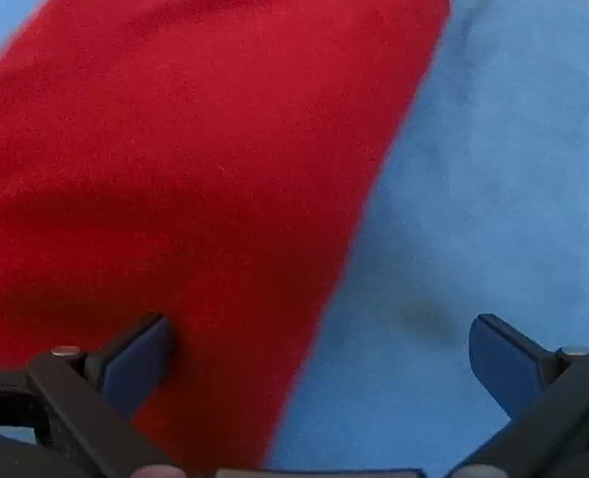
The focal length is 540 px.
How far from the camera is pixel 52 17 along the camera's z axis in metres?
0.243

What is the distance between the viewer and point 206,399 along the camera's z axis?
13.8 cm

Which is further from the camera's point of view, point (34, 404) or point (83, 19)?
point (83, 19)

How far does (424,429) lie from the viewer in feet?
0.477

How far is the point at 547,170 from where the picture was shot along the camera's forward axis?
19.9 cm

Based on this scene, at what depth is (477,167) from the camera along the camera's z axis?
0.671ft

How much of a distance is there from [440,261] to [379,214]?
28mm

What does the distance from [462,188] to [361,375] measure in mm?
85

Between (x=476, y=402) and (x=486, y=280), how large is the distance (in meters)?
0.043

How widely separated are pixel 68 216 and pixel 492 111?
17.9cm

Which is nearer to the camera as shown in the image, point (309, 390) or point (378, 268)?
point (309, 390)

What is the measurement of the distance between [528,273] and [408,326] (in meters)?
0.046

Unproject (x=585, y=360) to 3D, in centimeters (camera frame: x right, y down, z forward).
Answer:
(5.0, 2.2, 8.3)

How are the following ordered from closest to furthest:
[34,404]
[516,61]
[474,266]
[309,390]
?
[34,404]
[309,390]
[474,266]
[516,61]

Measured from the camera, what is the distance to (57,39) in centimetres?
23.2

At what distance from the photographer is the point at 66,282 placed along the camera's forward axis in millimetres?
161

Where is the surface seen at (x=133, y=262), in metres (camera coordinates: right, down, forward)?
(-0.049, 0.008, 0.160)

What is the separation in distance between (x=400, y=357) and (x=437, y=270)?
0.112 feet

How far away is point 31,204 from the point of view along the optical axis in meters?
0.179

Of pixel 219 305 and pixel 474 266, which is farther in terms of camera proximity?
pixel 474 266

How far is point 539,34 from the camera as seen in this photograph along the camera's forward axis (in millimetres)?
262

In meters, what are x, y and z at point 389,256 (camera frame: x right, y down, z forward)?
(0.032, 0.006, 0.180)

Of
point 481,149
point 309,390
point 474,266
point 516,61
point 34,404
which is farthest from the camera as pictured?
point 516,61
